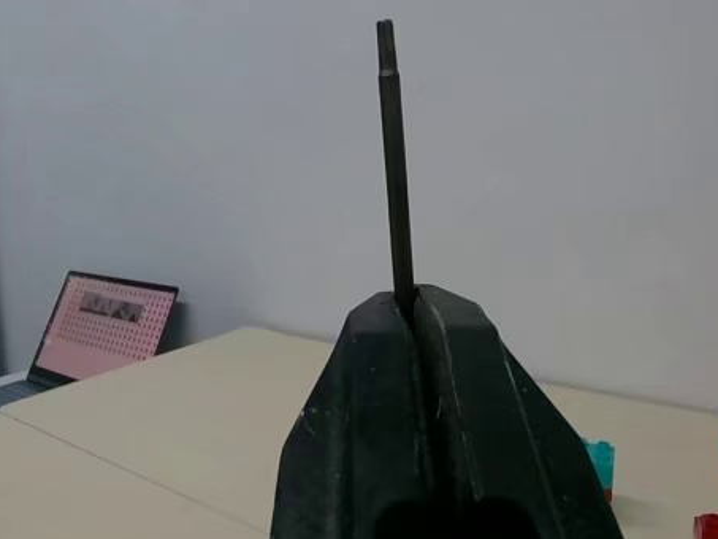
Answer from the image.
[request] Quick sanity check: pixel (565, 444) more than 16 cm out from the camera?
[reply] no
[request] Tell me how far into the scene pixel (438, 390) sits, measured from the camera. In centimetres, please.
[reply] approximately 7.3 cm
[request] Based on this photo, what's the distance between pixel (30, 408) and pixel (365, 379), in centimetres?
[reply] approximately 67.1 cm
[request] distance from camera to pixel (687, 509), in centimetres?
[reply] approximately 44.2 cm
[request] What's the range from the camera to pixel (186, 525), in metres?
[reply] approximately 0.429 m
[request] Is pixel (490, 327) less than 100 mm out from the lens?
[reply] yes
